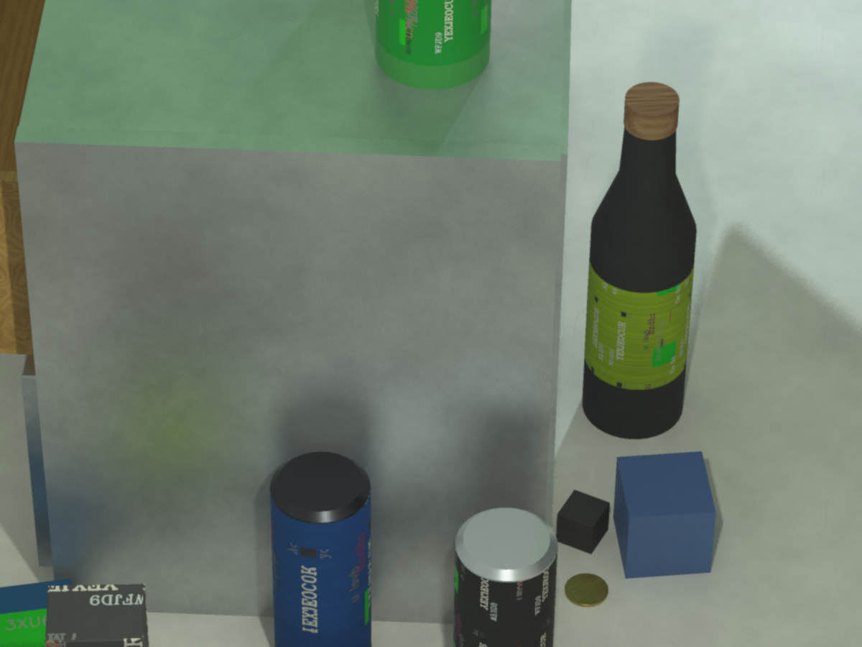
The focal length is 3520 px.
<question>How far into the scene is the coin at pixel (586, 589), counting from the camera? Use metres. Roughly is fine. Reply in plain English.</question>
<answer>The depth is 2.0 metres.</answer>
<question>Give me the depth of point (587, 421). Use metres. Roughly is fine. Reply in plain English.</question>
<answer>I'd say 2.1 metres.</answer>
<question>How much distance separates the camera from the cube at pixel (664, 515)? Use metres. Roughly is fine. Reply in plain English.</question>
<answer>That's 2.0 metres.</answer>
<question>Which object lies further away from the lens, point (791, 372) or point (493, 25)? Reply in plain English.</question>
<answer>point (791, 372)</answer>
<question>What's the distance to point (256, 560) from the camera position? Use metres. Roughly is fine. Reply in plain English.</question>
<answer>It's 1.9 metres away.</answer>
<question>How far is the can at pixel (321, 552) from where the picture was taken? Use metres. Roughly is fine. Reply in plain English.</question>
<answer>It's 1.8 metres away.</answer>
